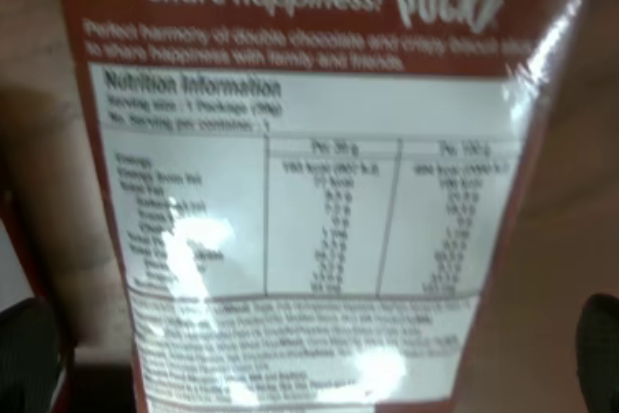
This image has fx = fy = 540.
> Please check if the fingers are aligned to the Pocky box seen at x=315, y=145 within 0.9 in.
No.
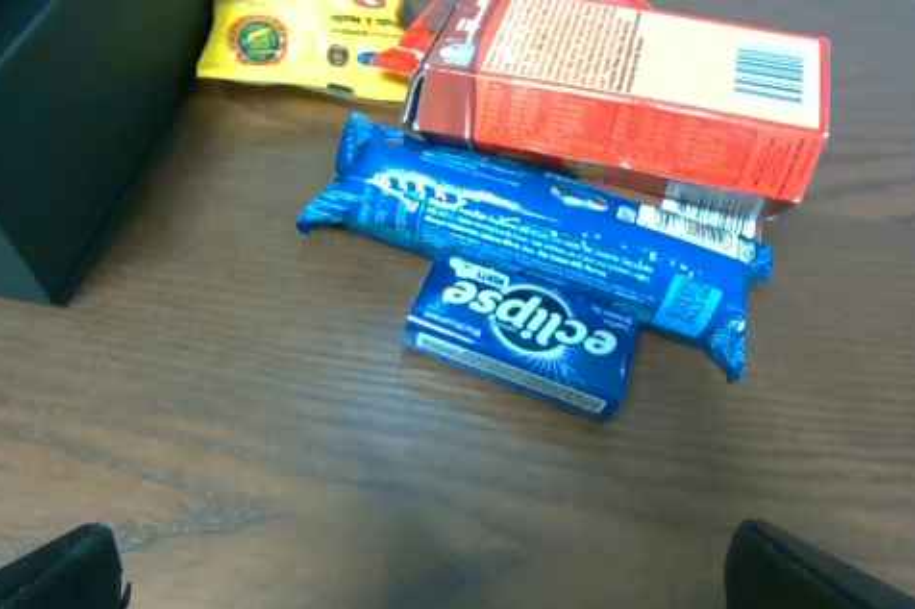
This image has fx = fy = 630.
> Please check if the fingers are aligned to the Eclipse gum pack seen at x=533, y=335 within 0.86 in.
No.
